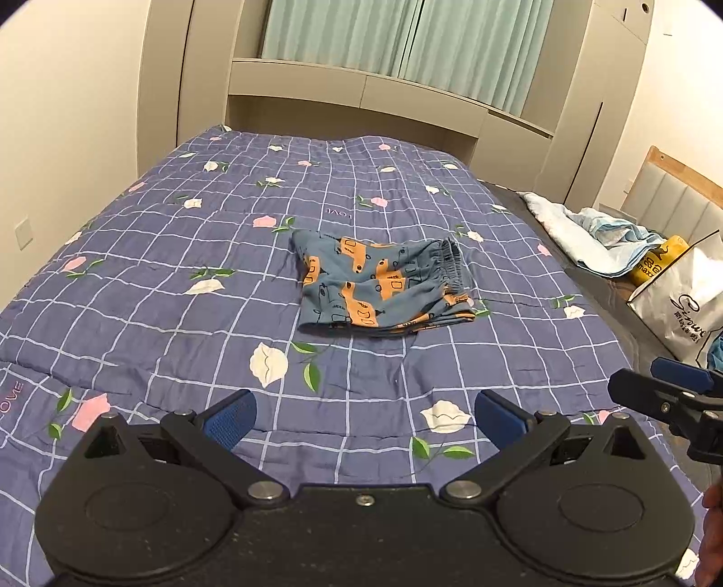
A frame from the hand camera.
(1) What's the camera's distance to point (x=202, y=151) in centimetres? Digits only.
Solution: 84.9
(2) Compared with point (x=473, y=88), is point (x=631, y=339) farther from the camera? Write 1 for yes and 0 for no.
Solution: 0
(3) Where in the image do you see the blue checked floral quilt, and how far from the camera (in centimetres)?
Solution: (x=181, y=279), 40.6 cm
